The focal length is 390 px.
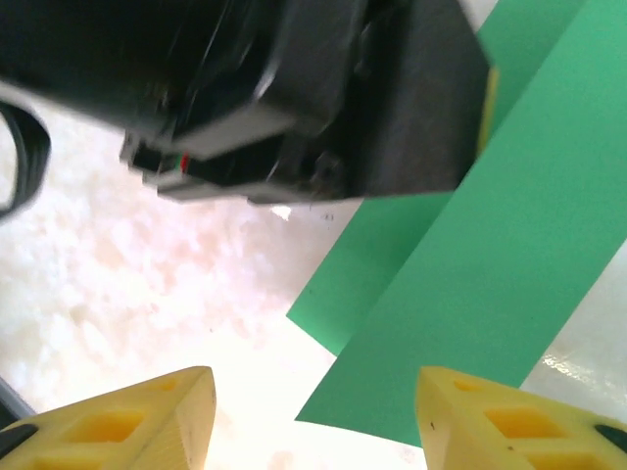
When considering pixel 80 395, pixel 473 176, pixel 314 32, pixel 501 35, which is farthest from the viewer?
pixel 80 395

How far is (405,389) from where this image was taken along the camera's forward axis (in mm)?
108

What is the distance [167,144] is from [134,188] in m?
0.16

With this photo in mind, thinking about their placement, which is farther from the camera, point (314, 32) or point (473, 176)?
point (473, 176)

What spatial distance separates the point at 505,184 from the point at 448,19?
41mm

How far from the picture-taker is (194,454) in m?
0.08

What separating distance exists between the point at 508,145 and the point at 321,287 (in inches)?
4.19

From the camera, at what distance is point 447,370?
86mm

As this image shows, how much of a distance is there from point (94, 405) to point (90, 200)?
0.621 ft

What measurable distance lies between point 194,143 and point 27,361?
0.23 metres

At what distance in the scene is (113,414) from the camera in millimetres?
70

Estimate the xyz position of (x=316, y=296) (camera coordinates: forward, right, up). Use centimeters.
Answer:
(17.9, 0.1, -2.6)

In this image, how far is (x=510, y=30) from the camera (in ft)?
0.56

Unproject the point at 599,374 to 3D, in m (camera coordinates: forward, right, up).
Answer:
(0.144, 0.108, -0.051)

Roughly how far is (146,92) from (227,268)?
140 millimetres

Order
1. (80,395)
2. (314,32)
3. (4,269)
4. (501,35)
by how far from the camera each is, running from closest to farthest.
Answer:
(314,32) < (501,35) < (80,395) < (4,269)

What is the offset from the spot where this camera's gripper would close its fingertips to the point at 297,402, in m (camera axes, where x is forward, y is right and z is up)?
(0.081, -0.008, -0.039)

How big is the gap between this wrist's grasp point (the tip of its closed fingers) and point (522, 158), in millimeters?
76

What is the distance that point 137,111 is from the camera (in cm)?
6.3

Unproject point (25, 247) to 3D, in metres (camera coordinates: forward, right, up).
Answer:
(0.236, -0.178, -0.005)

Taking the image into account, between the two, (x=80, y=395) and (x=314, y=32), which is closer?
(x=314, y=32)

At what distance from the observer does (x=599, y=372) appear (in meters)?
0.14

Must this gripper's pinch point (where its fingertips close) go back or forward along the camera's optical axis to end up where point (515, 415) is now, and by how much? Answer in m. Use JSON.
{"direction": "back", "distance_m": 0.023}

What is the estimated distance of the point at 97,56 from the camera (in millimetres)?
55

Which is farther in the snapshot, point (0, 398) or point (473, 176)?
point (0, 398)

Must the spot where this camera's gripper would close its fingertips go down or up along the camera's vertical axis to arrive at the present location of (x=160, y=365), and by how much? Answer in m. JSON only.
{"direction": "down", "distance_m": 0.030}

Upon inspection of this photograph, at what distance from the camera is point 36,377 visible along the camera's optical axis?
21.9 cm
